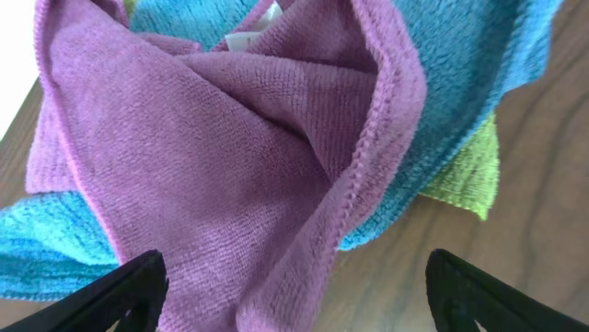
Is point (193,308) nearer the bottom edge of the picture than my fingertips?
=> yep
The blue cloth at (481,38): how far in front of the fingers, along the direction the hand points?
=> about 3.3 cm
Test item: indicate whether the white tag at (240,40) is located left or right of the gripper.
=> left
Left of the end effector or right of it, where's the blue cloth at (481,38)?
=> right
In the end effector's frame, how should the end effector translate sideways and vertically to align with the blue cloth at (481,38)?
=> right: 6.1 cm and up: 6.8 cm
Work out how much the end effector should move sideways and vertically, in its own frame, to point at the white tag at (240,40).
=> left: 2.3 cm and up: 6.6 cm
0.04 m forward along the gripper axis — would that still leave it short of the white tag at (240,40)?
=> yep
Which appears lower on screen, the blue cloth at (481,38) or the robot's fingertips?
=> the robot's fingertips
